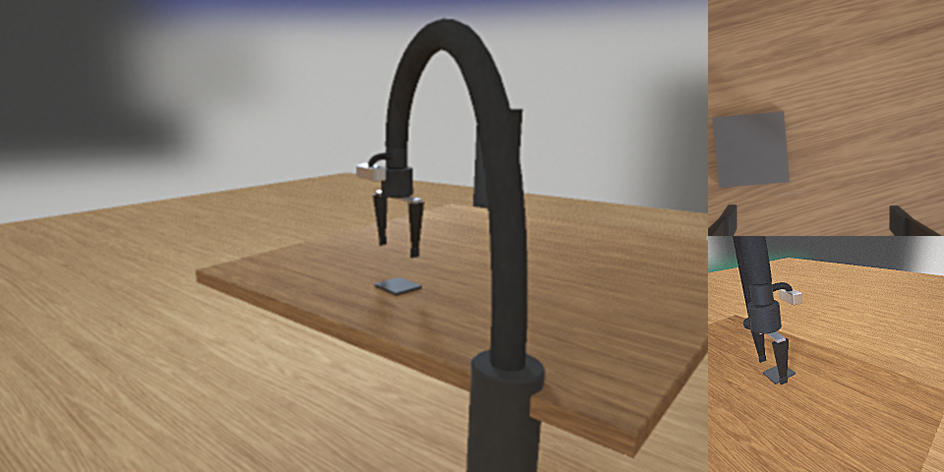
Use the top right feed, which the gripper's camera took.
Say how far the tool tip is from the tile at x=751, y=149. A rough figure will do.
Around 8 cm to the tile at x=751, y=149.
